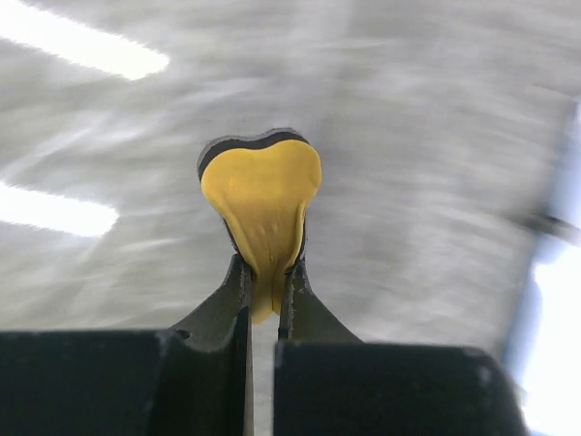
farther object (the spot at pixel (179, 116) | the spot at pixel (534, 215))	The spot at pixel (534, 215)
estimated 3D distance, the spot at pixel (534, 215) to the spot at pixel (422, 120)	13.5cm
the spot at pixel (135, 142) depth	21.1cm
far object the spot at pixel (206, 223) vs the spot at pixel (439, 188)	The spot at pixel (439, 188)
